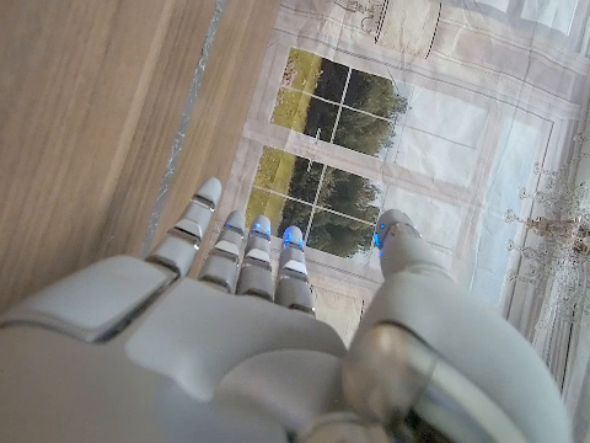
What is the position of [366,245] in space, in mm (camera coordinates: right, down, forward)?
(139, 44, 535)

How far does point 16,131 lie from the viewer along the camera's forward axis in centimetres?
11.1

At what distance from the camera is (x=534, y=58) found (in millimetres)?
575

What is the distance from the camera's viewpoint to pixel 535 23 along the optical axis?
1.896 feet

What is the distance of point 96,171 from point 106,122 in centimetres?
2.8

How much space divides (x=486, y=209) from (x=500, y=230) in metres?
0.050

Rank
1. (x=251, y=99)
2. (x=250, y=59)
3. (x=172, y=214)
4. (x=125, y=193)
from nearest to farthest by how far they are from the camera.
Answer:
1. (x=125, y=193)
2. (x=172, y=214)
3. (x=250, y=59)
4. (x=251, y=99)

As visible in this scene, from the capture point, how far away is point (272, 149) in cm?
53.2

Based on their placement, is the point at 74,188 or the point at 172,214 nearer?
the point at 74,188

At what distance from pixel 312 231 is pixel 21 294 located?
17.00 inches

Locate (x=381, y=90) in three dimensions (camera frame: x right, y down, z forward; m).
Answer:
(0.170, -0.239, 0.555)

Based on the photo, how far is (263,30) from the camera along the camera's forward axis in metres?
0.479

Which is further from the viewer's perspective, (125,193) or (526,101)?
(526,101)

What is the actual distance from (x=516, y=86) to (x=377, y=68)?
28.2cm

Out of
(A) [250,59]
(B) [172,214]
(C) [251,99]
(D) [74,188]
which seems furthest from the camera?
(C) [251,99]

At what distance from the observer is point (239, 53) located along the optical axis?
1.251 ft

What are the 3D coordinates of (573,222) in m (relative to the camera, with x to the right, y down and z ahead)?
(0.544, 0.002, 0.551)

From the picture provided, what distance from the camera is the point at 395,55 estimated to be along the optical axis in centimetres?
56.0

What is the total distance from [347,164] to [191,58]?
357mm

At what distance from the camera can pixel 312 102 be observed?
1.788ft

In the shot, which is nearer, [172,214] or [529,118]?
[172,214]

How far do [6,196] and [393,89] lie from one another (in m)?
0.592

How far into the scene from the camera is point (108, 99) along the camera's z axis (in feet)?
0.520
